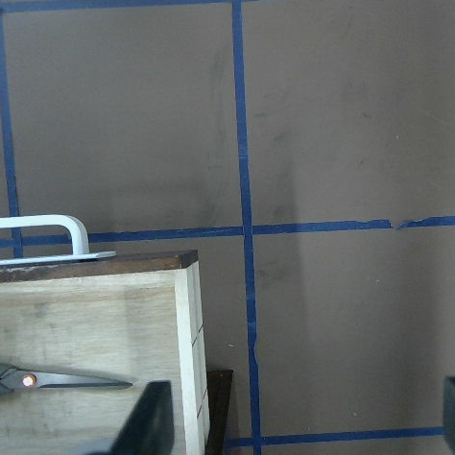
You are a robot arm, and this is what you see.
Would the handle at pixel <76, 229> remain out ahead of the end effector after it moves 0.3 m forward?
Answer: No
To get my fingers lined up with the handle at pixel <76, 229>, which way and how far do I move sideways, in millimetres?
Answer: Left by 155 mm
